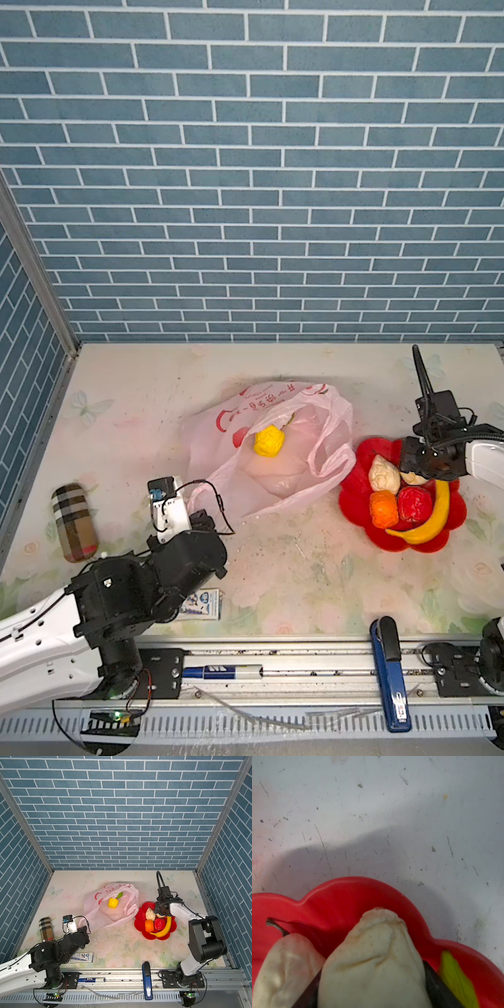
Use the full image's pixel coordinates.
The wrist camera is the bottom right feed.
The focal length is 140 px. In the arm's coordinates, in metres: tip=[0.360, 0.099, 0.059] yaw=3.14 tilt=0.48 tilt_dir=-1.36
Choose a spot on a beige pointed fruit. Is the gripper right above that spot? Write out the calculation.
Beige pointed fruit: pixel (375, 948)
Where the gripper would land: (377, 940)
Error right in the picture ≈ 0.005 m
Error up in the picture ≈ 0.022 m, ignoring height (the point only appears below the landing spot because of the viewpoint)
Picture right, in the arm's axes = (cos(yaw), sin(yaw)) = (cos(3.14), sin(3.14)) = (-1.000, 0.002)
Picture up, in the arm's axes = (-sin(yaw), cos(yaw)) = (-0.002, -1.000)
Move = error right × picture right + error up × picture up = 0.005 × (-1.000, 0.002) + 0.022 × (-0.002, -1.000) = (-0.005, -0.022) m
New position = tip + move = (0.360, 0.099) + (-0.005, -0.022) = (0.355, 0.077) m
Distance to move = √((-0.005)² + (-0.022)²) = 0.023 m
Lined up (within 0.02 m)? 0.023 ≥ 0.02, so no
